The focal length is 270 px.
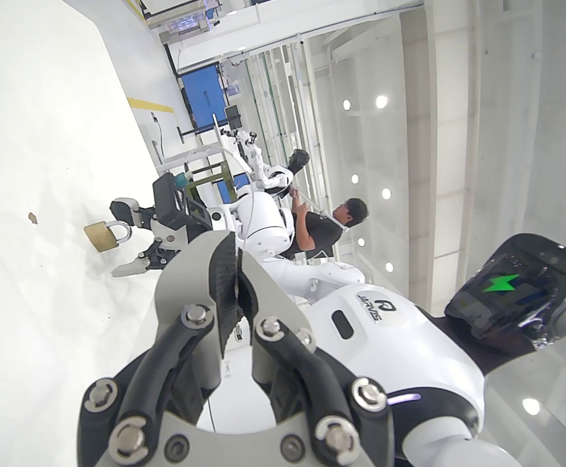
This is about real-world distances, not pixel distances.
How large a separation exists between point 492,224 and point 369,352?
4.167m

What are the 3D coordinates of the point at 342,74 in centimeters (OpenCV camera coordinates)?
(109.1, -293.8, 538.0)

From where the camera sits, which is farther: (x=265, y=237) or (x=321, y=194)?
(x=321, y=194)

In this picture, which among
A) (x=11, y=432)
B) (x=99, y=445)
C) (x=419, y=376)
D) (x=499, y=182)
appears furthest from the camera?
(x=499, y=182)

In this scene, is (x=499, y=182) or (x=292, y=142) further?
(x=292, y=142)

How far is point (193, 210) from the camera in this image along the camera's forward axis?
0.357 m

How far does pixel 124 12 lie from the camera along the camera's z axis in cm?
319.9

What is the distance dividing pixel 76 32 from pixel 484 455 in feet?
3.172

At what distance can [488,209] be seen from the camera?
12.236ft

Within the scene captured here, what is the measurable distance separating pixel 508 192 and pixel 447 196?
26.21 inches

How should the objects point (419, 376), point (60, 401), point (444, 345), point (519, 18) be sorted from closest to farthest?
point (60, 401)
point (419, 376)
point (444, 345)
point (519, 18)

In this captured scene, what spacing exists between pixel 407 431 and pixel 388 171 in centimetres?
510.5

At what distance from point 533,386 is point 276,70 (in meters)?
6.397

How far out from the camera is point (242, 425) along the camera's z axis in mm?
408

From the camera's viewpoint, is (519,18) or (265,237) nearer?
(265,237)

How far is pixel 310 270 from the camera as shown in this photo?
2.328ft

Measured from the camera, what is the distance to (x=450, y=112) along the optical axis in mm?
3565

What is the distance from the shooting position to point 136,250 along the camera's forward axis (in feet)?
1.714

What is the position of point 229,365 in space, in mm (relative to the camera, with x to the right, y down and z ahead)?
(-98, 247, 485)

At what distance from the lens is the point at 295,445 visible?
0.187 ft

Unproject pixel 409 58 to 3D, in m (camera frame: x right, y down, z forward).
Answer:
(1.681, -2.336, 3.948)

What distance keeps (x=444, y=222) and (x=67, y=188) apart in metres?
4.509

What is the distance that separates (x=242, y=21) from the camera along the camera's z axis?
13.159 ft
